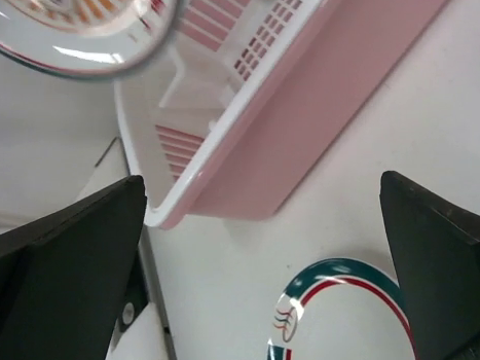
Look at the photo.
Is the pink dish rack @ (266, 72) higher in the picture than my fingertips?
yes
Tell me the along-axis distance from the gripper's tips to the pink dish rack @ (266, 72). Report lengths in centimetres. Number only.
15.6
